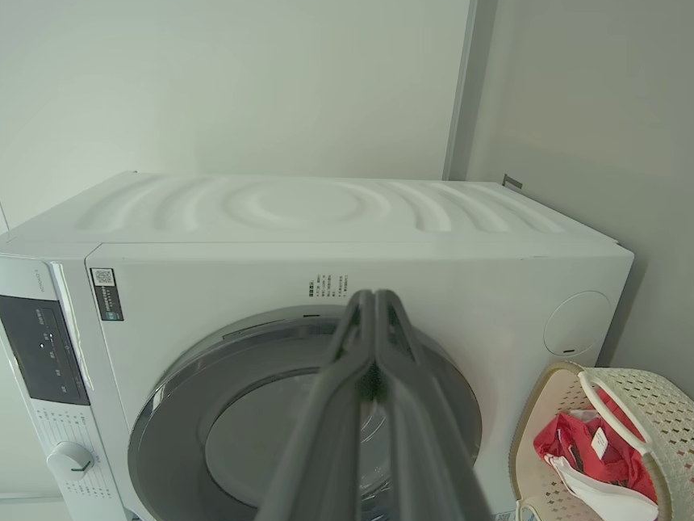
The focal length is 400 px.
Can you tell me which is farther away, the spot at column 446, row 143 or the spot at column 81, row 391? Format: JSON
Answer:
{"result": "spot at column 446, row 143"}
Tell me the distance from the camera to the spot at column 436, row 346. [meters] Format: JSON
Answer:
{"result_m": 0.486}
Work out how far the spot at column 326, row 171 is from the camera's viewpoint. [meters] Format: JSON
Answer:
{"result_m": 1.066}
